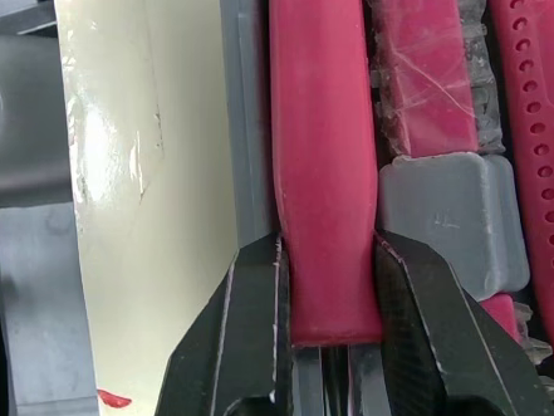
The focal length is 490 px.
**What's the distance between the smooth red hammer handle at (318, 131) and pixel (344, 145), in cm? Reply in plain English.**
About 0.6 centimetres, straight-line.

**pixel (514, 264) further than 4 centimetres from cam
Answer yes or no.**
yes

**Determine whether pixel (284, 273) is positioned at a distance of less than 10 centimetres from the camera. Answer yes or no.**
yes

